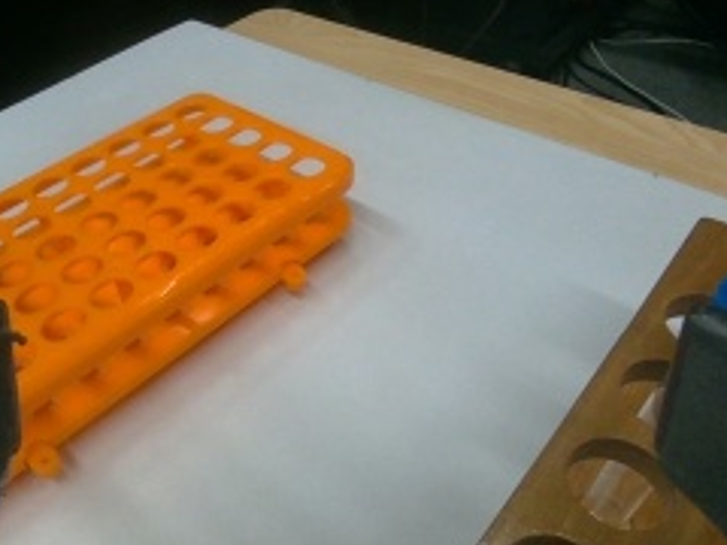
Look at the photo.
| depth to pixel (x=704, y=4) | 66.1 in |
| depth to pixel (x=316, y=449) | 10.1 in |
| depth to pixel (x=122, y=25) | 48.6 in |
| depth to pixel (x=277, y=522) | 9.2 in |
| depth to pixel (x=110, y=146) | 13.1 in |
| depth to pixel (x=286, y=446) | 10.1 in |
| pixel (x=510, y=68) distance from lens | 63.3 in |
